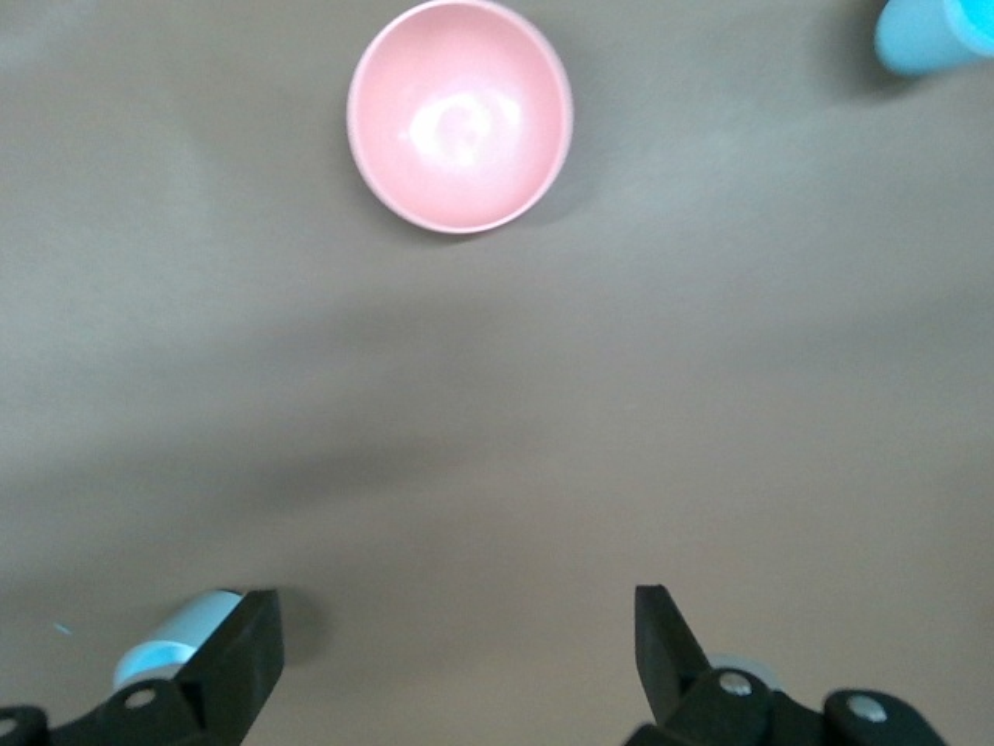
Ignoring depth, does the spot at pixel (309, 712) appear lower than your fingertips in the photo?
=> yes
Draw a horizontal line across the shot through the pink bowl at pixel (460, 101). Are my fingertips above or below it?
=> below
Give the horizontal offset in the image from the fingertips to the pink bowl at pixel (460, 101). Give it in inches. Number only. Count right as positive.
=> -0.5
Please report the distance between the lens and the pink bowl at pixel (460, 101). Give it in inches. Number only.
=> 15.5
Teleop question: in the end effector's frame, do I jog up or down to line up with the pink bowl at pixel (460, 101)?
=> up
